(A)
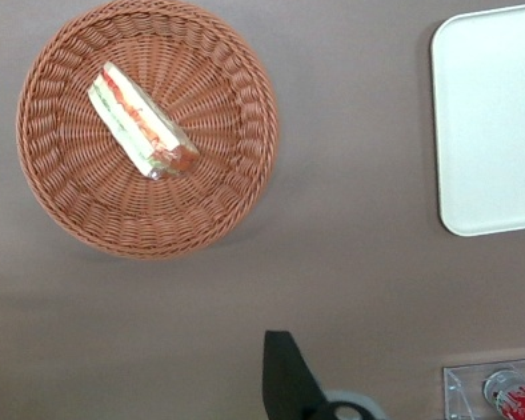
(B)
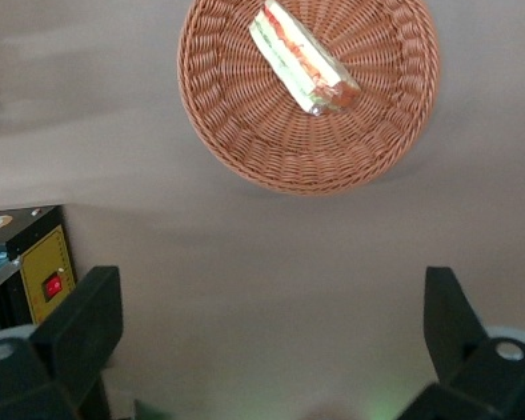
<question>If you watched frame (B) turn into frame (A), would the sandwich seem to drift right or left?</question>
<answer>Left</answer>
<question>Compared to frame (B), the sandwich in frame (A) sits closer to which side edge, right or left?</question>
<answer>Left</answer>
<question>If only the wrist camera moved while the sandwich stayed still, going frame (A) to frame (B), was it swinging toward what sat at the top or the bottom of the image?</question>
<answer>The bottom</answer>
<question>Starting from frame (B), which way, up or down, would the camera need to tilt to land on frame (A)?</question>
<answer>Up</answer>
